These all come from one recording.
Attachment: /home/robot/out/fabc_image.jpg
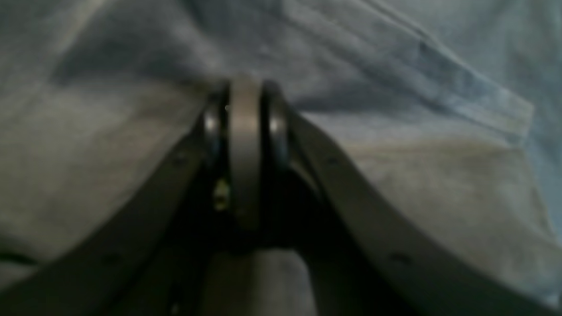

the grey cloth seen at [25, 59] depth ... 3.8 inches
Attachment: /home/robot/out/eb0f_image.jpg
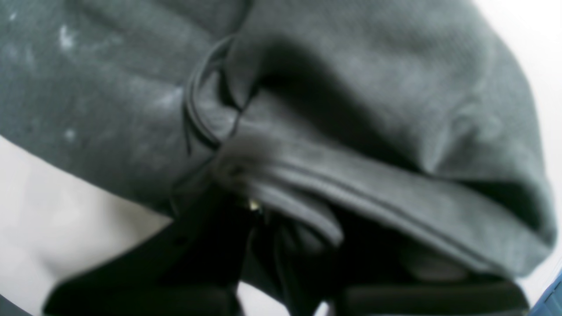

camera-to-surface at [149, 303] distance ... 1.5 inches
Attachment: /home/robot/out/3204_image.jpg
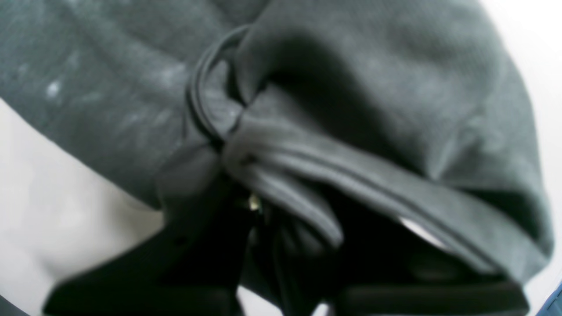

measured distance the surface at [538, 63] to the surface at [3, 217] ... 12.3 inches
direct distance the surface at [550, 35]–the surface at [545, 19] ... 0.5 inches
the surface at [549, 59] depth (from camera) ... 5.5 inches
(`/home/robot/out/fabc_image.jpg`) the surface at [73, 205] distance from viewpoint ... 4.0 inches
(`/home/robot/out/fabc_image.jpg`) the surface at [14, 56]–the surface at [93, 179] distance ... 1.7 inches
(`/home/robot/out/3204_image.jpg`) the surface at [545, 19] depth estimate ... 4.9 inches
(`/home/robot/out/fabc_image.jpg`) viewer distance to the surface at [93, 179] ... 4.1 inches
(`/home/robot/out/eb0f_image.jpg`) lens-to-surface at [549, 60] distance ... 5.6 inches
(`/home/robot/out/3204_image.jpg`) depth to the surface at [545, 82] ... 5.8 inches
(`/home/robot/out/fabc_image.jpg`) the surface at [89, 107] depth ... 4.1 inches
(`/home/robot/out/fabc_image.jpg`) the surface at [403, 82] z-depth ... 5.4 inches
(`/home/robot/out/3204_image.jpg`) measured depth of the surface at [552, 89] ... 6.0 inches
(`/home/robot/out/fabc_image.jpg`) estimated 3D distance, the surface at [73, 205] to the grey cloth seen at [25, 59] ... 1.8 inches
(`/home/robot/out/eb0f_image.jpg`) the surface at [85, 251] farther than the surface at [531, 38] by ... 0.8 inches
